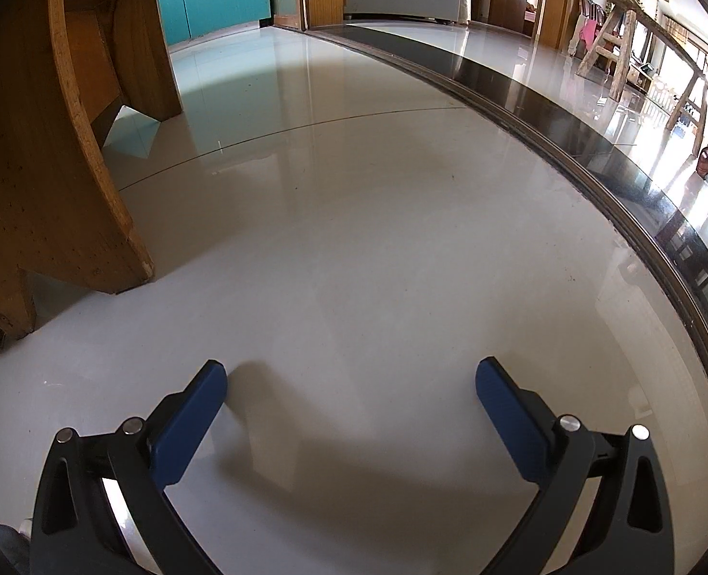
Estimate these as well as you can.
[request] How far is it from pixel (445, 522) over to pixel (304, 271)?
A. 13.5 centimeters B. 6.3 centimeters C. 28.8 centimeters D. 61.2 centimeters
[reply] A. 13.5 centimeters
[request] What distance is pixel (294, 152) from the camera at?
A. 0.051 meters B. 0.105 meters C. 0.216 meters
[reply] C. 0.216 meters
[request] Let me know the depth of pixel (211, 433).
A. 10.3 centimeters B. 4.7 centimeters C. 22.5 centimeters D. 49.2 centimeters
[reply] A. 10.3 centimeters
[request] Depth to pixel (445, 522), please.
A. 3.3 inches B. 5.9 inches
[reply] A. 3.3 inches
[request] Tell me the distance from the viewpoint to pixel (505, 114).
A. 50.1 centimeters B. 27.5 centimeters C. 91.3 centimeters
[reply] B. 27.5 centimeters
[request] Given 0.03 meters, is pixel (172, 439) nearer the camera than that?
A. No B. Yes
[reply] A. No
